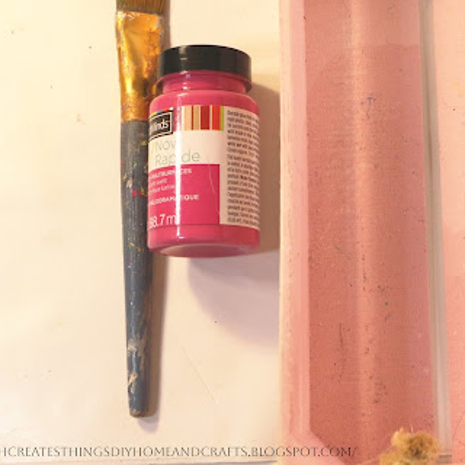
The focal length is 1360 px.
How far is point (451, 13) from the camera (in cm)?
59.1
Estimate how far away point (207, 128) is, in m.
0.552
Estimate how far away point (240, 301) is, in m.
0.593
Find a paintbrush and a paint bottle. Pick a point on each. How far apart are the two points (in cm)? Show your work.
Paintbrush: at (132, 150), depth ≈ 58.7 cm
Paint bottle: at (204, 154), depth ≈ 54.9 cm
Offset across the image ≈ 3.5 cm
Depth offset = 58.7 − 54.9 = 3.8 cm
Straight-line distance = √(offset across the image² + depth offset²) = √(3.5² + 3.8²) = 5.2 cm
